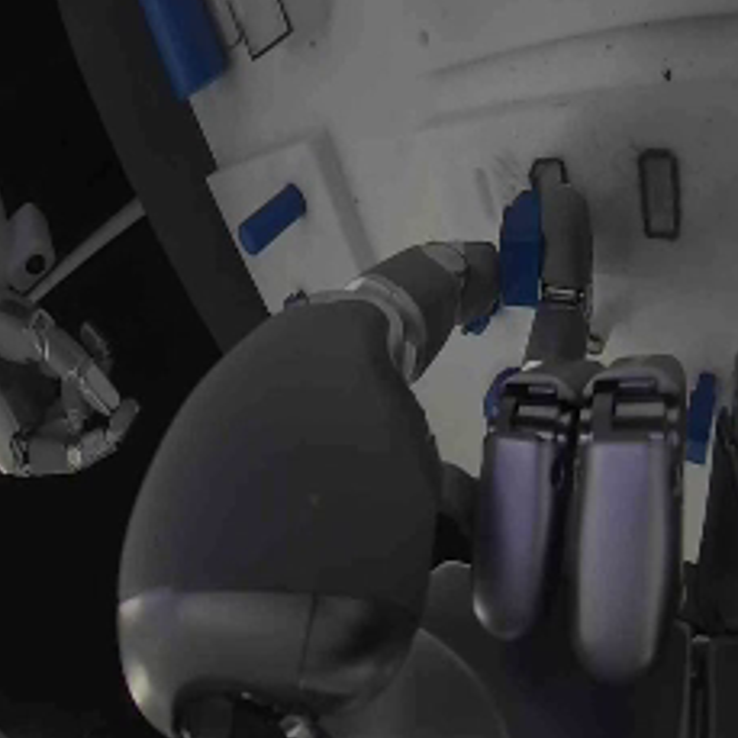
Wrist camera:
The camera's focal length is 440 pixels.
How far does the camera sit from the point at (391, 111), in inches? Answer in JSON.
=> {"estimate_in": 7}
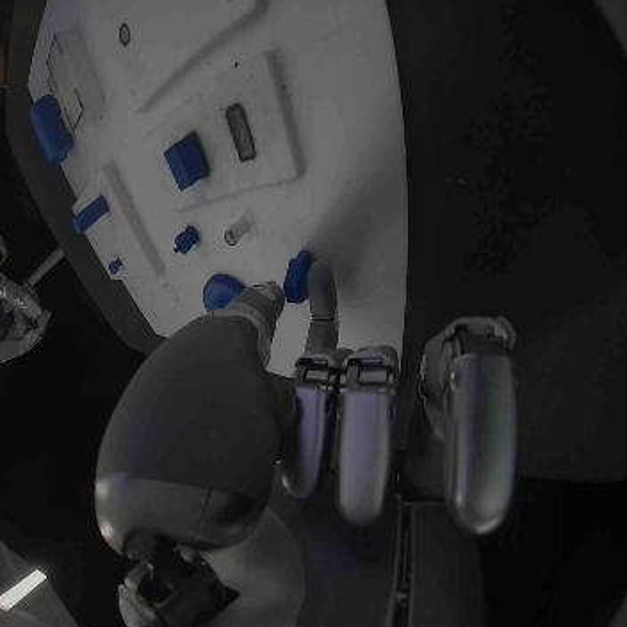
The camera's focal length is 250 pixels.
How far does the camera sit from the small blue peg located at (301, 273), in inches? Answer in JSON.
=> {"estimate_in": 6}
